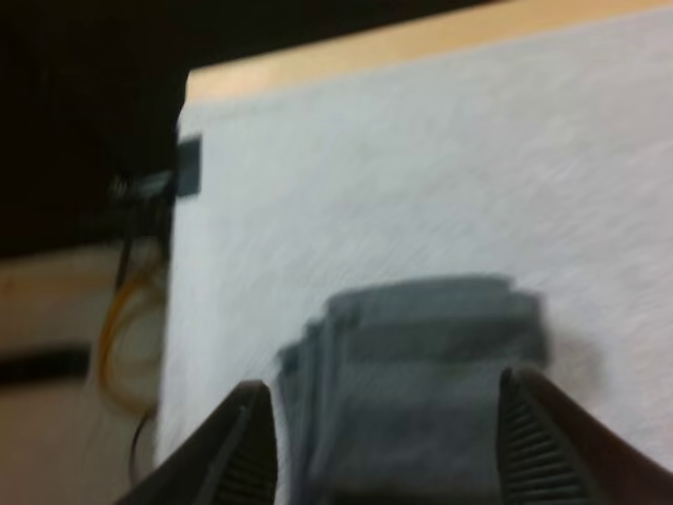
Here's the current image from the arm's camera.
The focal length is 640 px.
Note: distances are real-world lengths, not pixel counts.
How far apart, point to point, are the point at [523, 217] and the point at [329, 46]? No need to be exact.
12 inches

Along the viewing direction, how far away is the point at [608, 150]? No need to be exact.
21 inches

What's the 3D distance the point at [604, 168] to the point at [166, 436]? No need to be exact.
16 inches

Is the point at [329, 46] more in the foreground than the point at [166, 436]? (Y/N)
N

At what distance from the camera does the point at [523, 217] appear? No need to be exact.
21 inches

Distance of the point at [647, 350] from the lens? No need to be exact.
17 inches

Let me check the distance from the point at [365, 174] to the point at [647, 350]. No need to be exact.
11 inches

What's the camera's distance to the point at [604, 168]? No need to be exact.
21 inches

